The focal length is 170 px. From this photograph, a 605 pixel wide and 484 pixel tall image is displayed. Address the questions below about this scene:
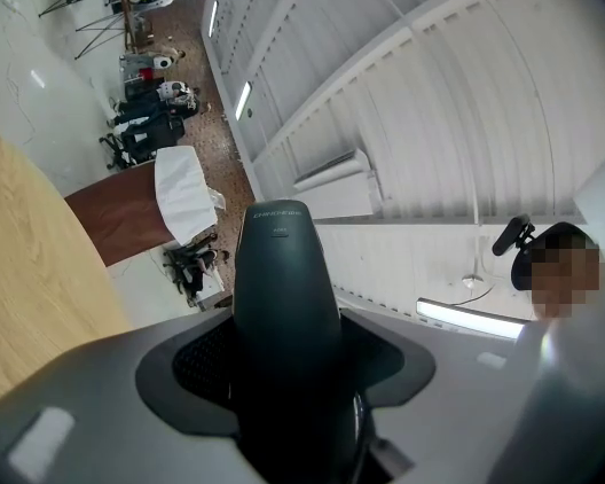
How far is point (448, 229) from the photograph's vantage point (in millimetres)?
1344

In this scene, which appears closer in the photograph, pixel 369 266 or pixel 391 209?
pixel 391 209

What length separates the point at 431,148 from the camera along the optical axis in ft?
4.15

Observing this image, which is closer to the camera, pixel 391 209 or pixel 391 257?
pixel 391 209

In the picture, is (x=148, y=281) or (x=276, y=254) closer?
(x=276, y=254)

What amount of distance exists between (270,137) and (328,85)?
187.7cm

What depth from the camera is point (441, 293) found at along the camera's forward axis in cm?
175.0

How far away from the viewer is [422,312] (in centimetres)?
154.5

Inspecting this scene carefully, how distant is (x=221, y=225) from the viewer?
12.218 ft

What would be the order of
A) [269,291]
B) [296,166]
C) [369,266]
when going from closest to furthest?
[269,291] → [369,266] → [296,166]

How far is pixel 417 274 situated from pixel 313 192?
1.75 metres

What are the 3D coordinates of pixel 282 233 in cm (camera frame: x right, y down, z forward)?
(-1.3, -0.5, 10.9)

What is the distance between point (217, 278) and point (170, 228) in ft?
10.69

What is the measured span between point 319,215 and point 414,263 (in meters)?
1.43

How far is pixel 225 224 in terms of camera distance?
3775 mm

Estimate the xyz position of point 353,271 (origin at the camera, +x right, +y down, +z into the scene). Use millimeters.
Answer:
(883, 510, 2959)

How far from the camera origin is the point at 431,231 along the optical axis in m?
1.49

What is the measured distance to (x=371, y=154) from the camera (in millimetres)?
1778

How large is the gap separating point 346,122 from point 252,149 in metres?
2.91

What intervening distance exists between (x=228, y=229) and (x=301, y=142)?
2.54 m

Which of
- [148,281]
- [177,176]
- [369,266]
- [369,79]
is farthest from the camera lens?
[369,266]

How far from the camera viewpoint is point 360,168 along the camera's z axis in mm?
1697

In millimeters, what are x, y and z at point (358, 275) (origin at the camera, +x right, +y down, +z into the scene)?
(952, 584, 2915)
